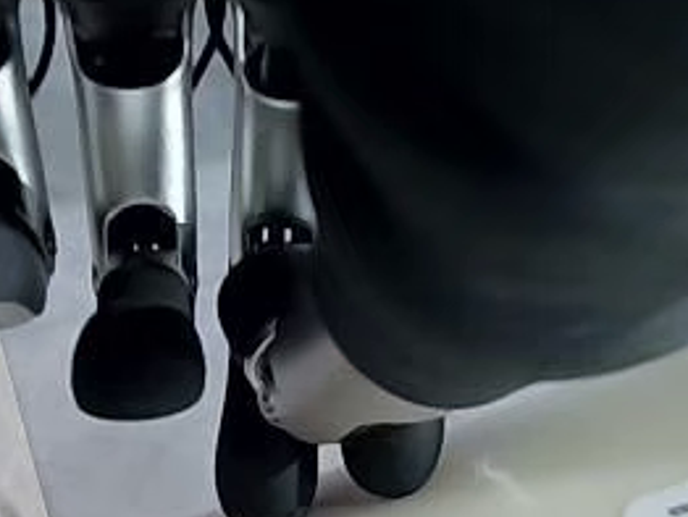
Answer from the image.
| further back: the point at (22,282) or the point at (655,185) | The point at (22,282) |
| greater camera distance (the point at (439,507), the point at (358,129)) | The point at (439,507) |
| distance camera to the point at (644,329) | 0.073 m |
| depth at the point at (295,179) | 0.143 m |
